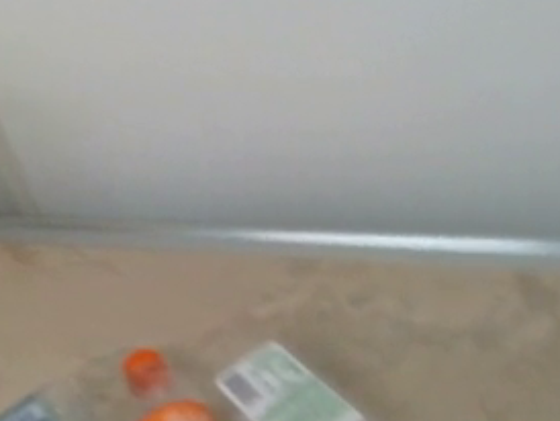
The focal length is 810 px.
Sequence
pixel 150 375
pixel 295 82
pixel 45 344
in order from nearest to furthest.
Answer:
pixel 150 375 → pixel 45 344 → pixel 295 82

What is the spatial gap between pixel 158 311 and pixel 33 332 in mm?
112

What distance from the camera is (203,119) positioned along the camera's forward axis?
74.8 cm

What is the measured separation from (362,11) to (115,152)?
29.4cm

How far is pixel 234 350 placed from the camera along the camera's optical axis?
2.021 feet

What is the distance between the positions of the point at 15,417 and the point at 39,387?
0.301 ft

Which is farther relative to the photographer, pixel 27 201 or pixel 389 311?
pixel 27 201

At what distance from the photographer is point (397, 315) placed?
2.032 feet

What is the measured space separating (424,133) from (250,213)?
194mm

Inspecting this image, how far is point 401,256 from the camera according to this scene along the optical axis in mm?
668

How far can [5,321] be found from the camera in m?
0.684

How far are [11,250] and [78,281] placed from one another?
101mm

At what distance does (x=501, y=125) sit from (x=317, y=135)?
14.7 centimetres

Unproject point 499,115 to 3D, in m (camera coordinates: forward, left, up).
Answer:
(0.670, -0.166, 0.072)

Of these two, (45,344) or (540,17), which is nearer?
(540,17)

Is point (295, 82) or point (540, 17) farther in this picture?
point (295, 82)

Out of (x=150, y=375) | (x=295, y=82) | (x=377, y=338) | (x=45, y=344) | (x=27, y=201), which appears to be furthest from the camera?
(x=27, y=201)

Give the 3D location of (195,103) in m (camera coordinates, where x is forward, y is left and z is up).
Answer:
(0.737, 0.078, 0.097)

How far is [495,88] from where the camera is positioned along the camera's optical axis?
65.7 centimetres

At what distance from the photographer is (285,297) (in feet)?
2.143

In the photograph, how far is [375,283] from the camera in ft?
2.131

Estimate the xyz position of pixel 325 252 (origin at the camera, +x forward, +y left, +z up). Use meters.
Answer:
(0.688, -0.036, -0.036)

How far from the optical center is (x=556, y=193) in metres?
0.701
